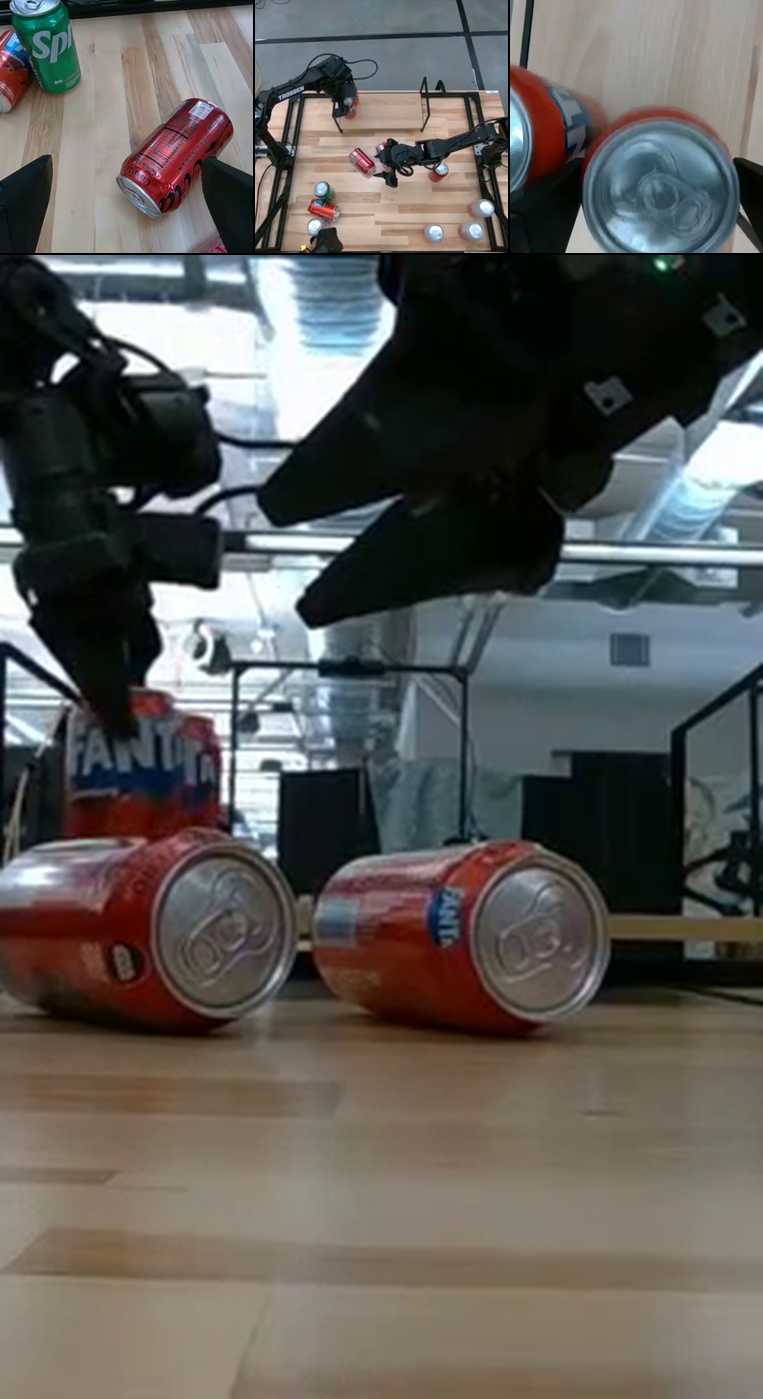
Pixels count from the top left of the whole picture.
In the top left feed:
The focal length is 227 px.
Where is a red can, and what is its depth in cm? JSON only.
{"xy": [176, 156], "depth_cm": 20.1}
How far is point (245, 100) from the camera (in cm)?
30.2
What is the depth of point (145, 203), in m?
0.204
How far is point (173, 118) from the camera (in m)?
0.228
